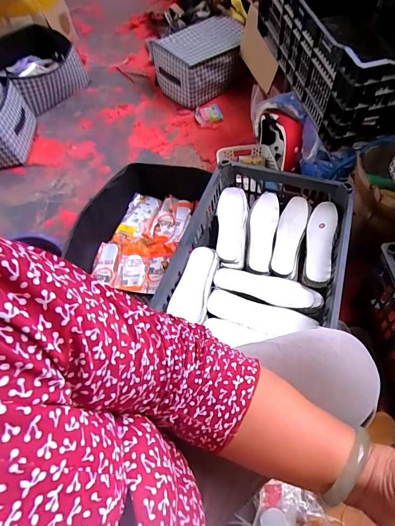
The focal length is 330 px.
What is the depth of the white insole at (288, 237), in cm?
80.9
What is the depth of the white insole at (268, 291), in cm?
73.9
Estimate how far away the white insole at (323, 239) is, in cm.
78.5
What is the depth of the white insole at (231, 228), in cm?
82.6
